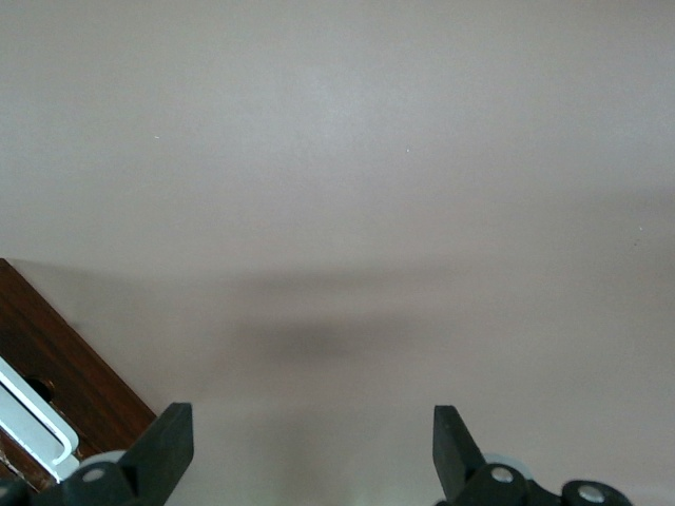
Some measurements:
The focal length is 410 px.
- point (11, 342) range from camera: 0.506m.
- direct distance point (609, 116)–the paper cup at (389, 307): Not in the image.
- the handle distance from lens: 0.434m.
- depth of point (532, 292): 0.576m.
